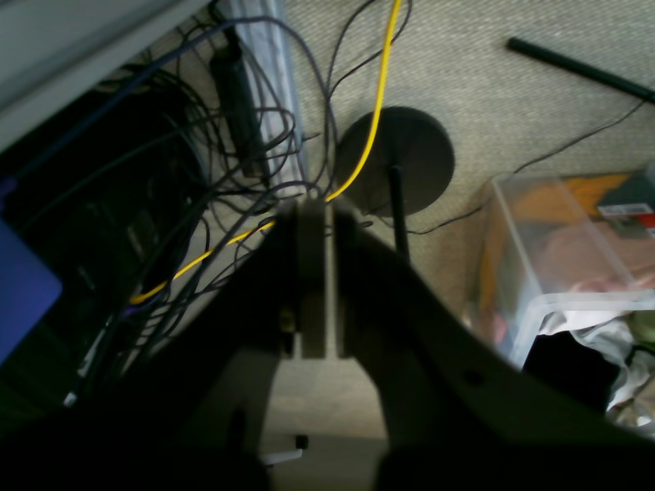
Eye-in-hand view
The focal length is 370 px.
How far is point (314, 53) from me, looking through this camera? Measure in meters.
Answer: Roughly 0.61 m.
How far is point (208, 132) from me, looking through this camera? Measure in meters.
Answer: Roughly 0.70 m.
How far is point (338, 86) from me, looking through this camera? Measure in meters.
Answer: Roughly 0.64 m.
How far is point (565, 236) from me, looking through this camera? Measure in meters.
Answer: Roughly 0.58 m.
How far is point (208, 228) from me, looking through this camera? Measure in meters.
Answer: Roughly 0.78 m.
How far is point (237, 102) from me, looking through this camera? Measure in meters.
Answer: Roughly 0.64 m.
